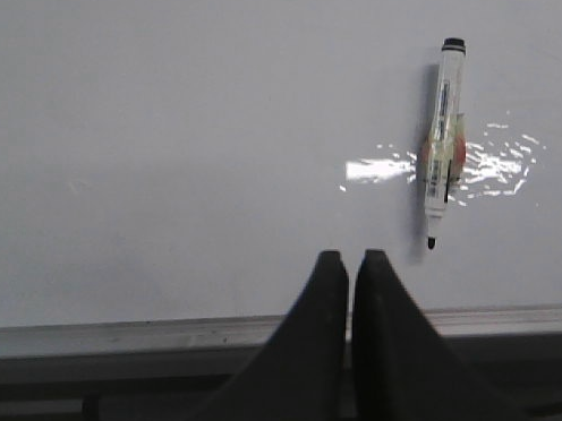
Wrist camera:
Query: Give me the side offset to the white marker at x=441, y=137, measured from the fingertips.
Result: 5.9 centimeters right.
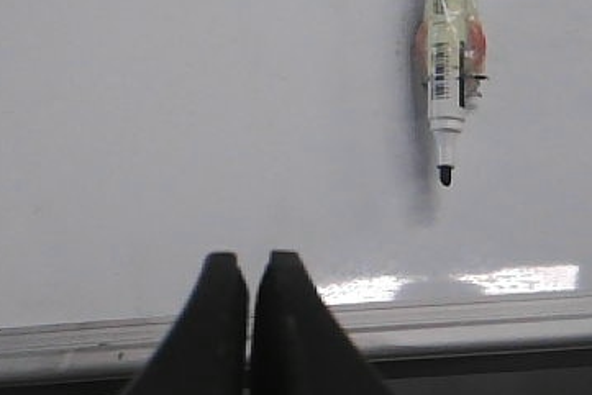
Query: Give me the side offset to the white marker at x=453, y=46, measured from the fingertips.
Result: 8.4 centimeters right.
